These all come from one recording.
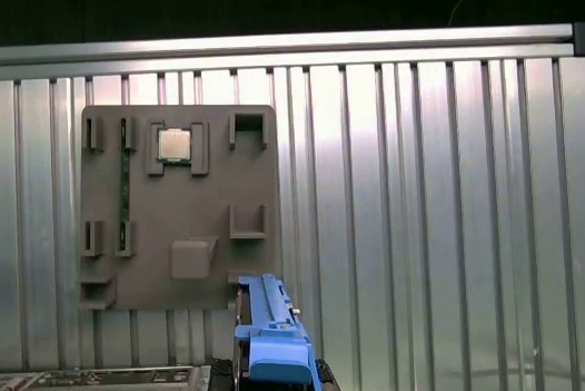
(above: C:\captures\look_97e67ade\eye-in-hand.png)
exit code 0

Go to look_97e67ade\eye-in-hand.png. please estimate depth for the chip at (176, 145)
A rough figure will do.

Approx. 18 inches

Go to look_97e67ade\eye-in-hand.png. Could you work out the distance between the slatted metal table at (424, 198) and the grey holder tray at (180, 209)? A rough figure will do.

Approx. 10 inches

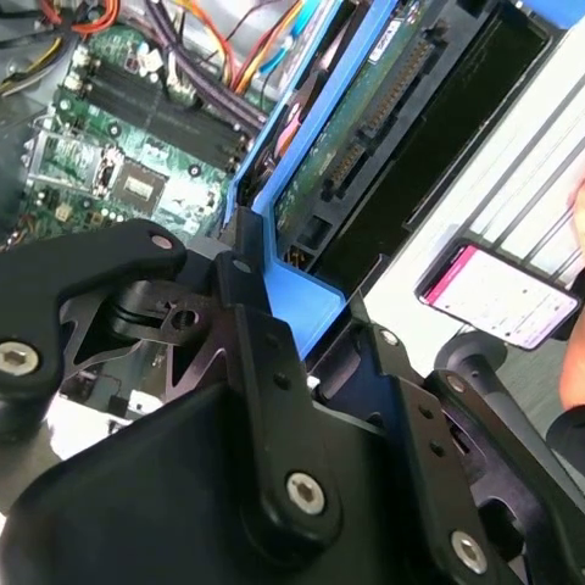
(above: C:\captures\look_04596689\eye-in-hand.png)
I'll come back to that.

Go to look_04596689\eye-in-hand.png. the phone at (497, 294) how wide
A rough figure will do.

Approx. 3 inches

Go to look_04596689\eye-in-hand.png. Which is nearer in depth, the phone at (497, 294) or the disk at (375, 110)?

The disk

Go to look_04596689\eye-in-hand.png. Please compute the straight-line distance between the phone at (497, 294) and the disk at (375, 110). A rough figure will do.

Approx. 17 inches

